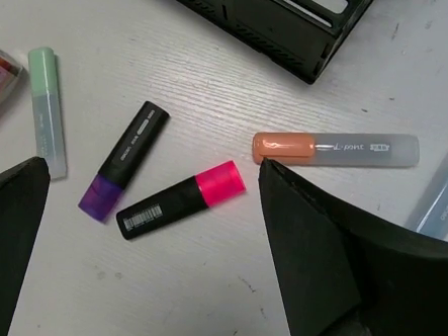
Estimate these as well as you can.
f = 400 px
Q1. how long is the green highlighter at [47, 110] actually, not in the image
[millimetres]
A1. around 118 mm

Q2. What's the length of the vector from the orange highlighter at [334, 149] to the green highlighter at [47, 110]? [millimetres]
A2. around 237 mm

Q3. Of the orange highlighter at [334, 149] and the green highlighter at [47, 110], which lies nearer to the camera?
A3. the orange highlighter

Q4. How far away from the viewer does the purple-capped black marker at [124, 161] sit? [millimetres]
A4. around 322 mm

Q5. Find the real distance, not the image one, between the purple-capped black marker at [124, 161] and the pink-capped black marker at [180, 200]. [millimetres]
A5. around 56 mm

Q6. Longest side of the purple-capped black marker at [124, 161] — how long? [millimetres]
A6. around 105 mm

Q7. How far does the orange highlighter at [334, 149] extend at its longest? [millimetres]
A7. around 119 mm

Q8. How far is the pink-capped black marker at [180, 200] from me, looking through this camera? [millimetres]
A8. around 307 mm

